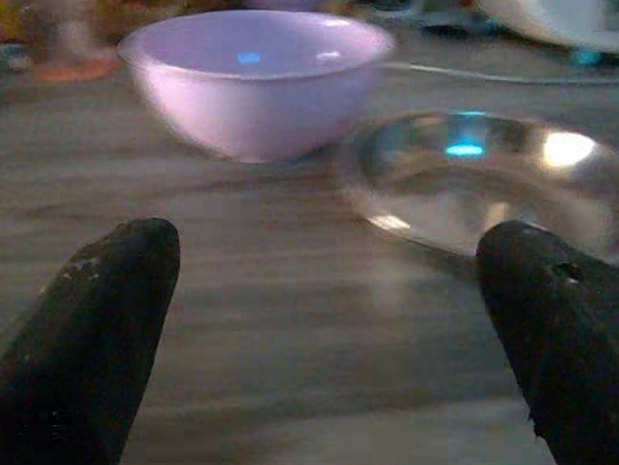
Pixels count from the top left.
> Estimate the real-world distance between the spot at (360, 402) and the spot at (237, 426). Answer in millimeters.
38 mm
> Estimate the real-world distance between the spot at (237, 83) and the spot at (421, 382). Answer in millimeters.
145 mm
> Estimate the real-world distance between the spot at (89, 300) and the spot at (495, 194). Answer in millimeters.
210 mm
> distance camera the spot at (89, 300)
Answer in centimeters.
6.5 cm
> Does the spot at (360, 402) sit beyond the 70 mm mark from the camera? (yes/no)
yes
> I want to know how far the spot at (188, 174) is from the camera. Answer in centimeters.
26.1 cm
